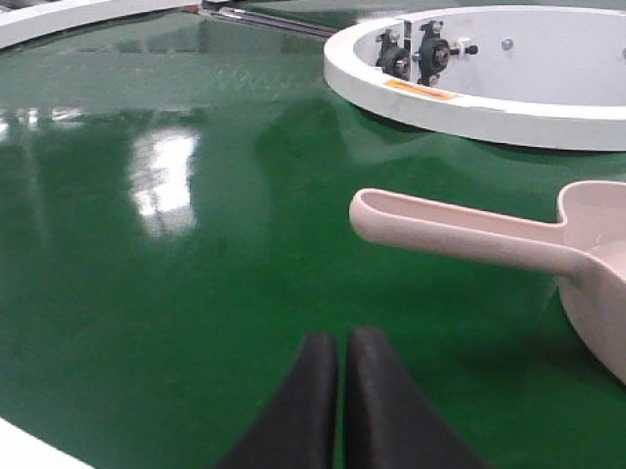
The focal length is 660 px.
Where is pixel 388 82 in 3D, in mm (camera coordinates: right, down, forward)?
(80, -163, 700)

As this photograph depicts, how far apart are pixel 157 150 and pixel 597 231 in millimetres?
402

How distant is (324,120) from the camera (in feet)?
2.336

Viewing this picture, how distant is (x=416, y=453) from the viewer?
0.257 feet

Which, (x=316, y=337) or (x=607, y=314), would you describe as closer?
(x=316, y=337)

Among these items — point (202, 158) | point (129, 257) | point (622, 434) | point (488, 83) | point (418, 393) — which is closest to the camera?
point (418, 393)

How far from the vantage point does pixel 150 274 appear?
17.39 inches

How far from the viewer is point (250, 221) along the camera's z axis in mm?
508

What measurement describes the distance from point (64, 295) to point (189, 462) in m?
0.167

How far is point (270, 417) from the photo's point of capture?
0.286 feet

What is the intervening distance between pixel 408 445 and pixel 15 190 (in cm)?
54.8

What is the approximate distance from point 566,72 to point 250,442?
1.161m

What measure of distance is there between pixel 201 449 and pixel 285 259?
170 mm

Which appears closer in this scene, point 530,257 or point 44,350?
point 530,257

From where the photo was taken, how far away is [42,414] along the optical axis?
0.331 meters

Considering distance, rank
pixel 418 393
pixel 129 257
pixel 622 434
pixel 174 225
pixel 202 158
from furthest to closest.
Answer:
pixel 202 158 → pixel 174 225 → pixel 129 257 → pixel 622 434 → pixel 418 393

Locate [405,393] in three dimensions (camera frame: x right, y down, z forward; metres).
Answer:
(0.013, 0.022, 0.094)

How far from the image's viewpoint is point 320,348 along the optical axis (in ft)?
0.346

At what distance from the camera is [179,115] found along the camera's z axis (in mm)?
732

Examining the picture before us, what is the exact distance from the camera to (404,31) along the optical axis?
40.51 inches

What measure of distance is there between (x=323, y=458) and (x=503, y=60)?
1148 millimetres

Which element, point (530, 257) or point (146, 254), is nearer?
point (530, 257)

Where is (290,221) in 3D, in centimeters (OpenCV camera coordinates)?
(-1.7, -1.0, 50.8)
